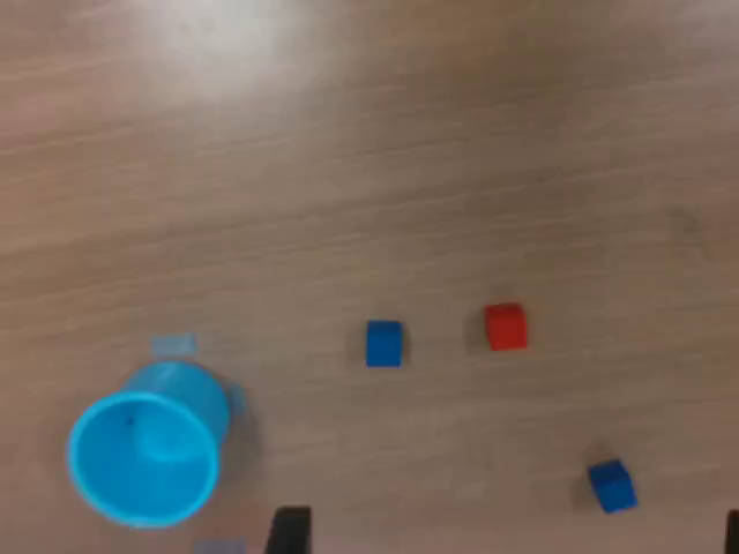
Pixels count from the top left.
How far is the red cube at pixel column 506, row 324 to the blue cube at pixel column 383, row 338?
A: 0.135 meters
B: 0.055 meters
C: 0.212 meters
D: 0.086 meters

D

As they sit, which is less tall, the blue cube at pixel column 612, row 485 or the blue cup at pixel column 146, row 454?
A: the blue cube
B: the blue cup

A

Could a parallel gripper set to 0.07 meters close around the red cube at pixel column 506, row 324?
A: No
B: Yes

B

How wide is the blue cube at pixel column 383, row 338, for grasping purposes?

0.025 meters

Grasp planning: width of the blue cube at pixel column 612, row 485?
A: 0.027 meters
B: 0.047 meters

A

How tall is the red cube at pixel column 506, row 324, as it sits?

0.028 meters

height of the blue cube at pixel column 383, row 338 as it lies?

0.031 meters

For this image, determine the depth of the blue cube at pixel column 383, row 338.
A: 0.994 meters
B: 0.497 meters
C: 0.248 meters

B

